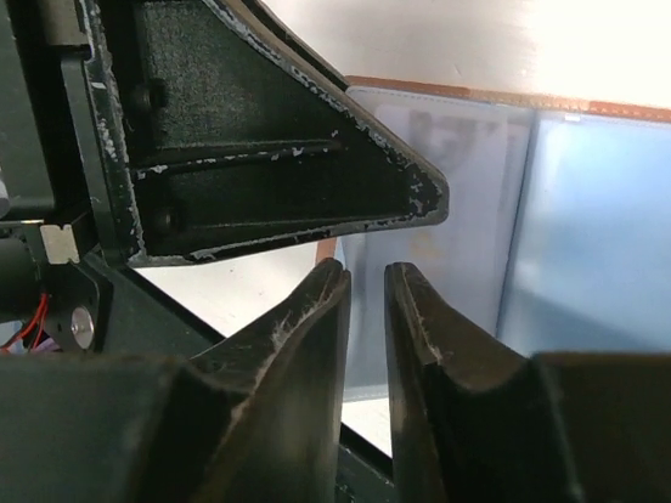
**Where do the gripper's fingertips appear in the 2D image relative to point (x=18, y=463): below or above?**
The gripper's fingertips appear above point (x=18, y=463) in the 2D image.

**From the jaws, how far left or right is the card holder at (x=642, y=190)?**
Best guess: 81 millimetres right.

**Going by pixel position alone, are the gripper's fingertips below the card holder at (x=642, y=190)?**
Yes.

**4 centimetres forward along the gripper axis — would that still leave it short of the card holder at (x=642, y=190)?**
No

